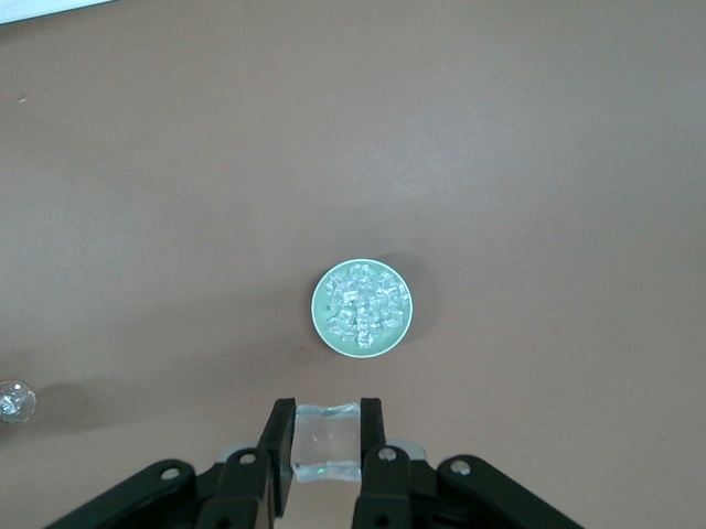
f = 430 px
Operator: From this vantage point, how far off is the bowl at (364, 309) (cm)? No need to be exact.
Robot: 59 cm
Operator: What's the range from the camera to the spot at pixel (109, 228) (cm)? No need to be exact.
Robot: 62 cm
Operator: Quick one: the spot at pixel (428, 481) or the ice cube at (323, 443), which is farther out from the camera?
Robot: the ice cube at (323, 443)
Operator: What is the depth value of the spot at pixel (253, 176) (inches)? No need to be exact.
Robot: 24 in
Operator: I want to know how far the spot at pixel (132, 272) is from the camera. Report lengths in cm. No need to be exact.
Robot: 62 cm
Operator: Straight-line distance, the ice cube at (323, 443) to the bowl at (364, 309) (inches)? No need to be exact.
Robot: 17 in
